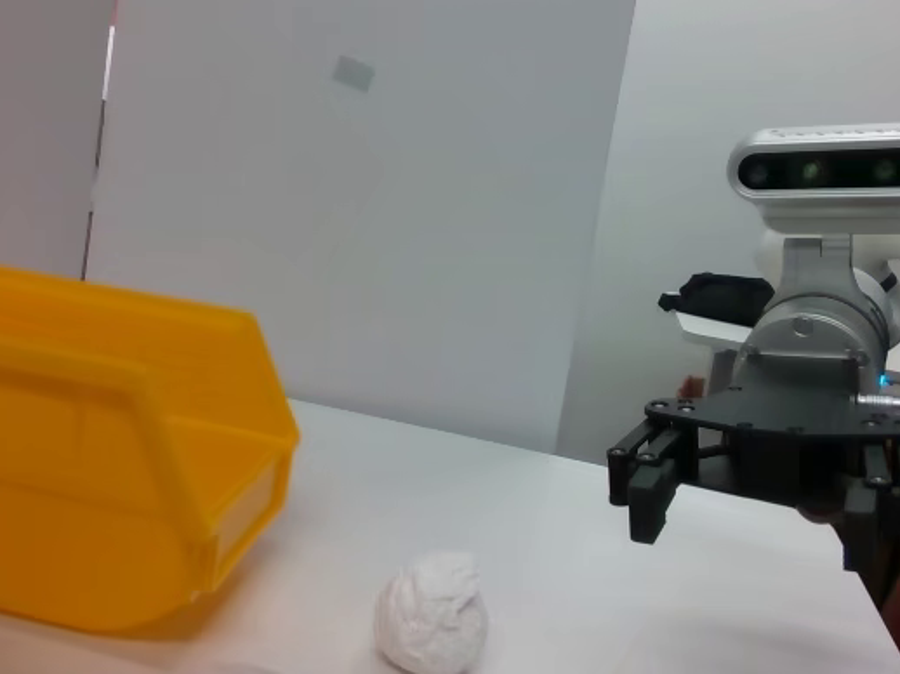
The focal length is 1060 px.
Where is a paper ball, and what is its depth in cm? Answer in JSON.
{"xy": [433, 612], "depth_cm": 47.9}
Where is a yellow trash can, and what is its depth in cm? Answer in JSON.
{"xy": [79, 449], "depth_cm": 43.2}
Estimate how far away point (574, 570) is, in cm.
61.3
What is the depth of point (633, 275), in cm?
287.5
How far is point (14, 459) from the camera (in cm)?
43.9
